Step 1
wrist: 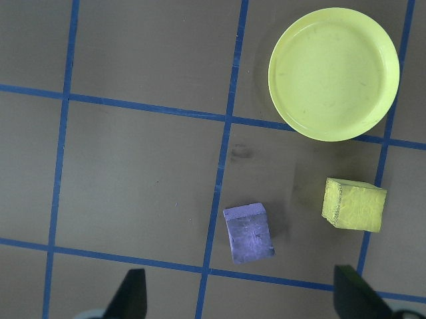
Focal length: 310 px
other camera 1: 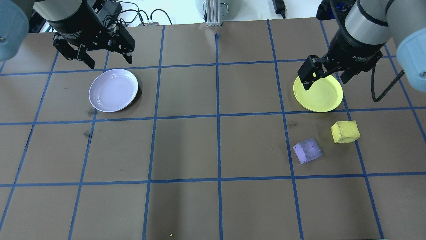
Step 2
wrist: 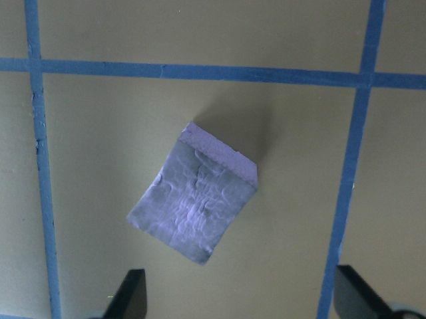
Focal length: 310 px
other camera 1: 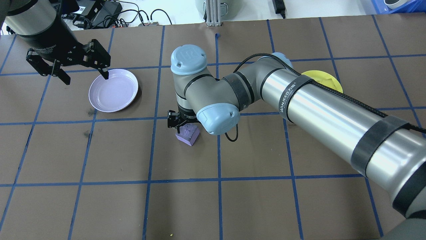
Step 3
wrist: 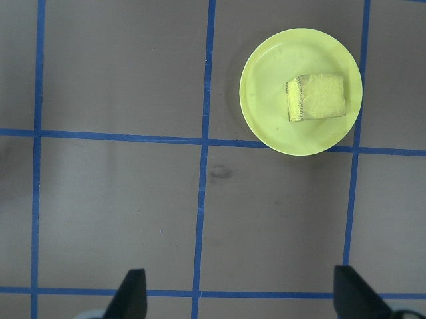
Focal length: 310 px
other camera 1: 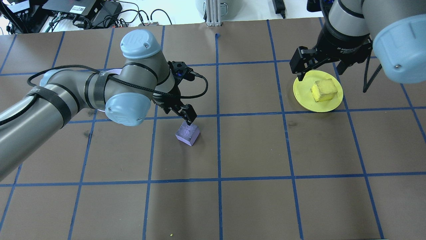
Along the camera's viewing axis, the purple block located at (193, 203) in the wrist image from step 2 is eighteen centimetres out.
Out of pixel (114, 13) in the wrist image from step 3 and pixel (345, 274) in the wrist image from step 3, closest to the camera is pixel (345, 274) in the wrist image from step 3.
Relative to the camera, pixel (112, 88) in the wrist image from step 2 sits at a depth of twenty-four centimetres.
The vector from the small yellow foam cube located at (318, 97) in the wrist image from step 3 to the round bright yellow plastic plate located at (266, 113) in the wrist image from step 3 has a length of eight centimetres.
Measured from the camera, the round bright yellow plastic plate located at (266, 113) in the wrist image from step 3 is forty-seven centimetres away.
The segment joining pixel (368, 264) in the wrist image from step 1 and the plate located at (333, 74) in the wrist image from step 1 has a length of thirty centimetres.
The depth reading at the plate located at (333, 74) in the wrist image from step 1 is forty-five centimetres.
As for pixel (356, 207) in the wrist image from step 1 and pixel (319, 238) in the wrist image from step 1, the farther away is pixel (319, 238) in the wrist image from step 1.
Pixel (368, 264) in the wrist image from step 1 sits forty-eight centimetres from the camera.
